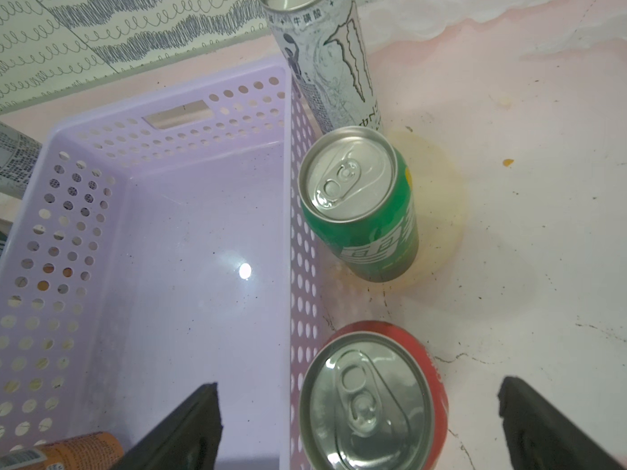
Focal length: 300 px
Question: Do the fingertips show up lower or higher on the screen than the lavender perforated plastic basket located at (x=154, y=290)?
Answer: The fingertips are lower in the picture.

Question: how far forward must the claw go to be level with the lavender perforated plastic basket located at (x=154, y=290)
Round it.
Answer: 18 cm ahead.

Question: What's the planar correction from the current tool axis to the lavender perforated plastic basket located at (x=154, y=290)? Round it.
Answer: The sideways and vertical offset from the gripper's axis to the lavender perforated plastic basket located at (x=154, y=290) is 20 cm left and 10 cm down.

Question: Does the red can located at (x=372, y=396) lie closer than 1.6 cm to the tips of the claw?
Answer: No

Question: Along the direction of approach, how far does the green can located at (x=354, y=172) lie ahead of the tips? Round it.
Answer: The green can located at (x=354, y=172) is 9 cm ahead.

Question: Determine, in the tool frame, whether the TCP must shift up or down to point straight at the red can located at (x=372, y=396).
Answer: To aim directly at the red can located at (x=372, y=396), the end effector must shift, in its own frame, down.

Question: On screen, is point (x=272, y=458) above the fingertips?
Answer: No.

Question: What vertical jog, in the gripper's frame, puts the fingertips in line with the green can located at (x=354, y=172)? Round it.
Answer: The green can located at (x=354, y=172) is 4 cm up.

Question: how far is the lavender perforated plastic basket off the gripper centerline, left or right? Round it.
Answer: Approximately 20 cm left.

